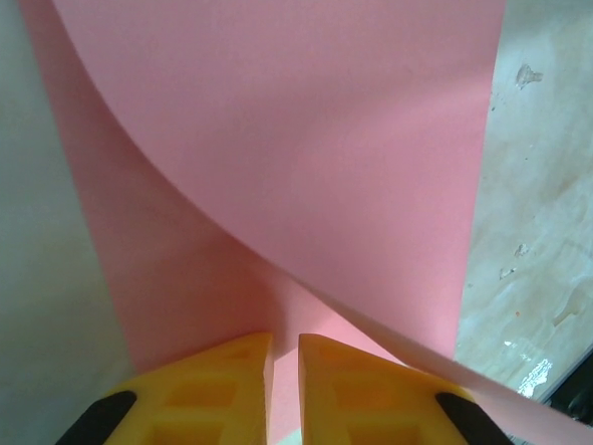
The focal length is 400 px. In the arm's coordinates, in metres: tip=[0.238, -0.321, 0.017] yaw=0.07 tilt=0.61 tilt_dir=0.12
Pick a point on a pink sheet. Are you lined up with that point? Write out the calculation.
Pink sheet: pixel (304, 98)
Going straight down, the gripper lands at: (280, 345)
Error right in the image ≈ 0.005 m
Error up in the image ≈ 0.058 m
Image right, in the arm's axes = (cos(yaw), sin(yaw)) = (cos(0.07), sin(0.07)) = (0.998, 0.070)
Image up, in the arm's axes = (-sin(yaw), cos(yaw)) = (-0.070, 0.998)
Move = error right * image right + error up * image up = 0.005 * (0.998, 0.070) + 0.058 * (-0.070, 0.998) = (0.001, 0.058) m
Goal = tip + move = (0.238, -0.321) + (0.001, 0.058) = (0.239, -0.263) m
Distance to move = sqrt(0.001^2 + 0.058^2) = 0.058 m
Lined up (within 0.02 m)? 0.058 >= 0.02, so no
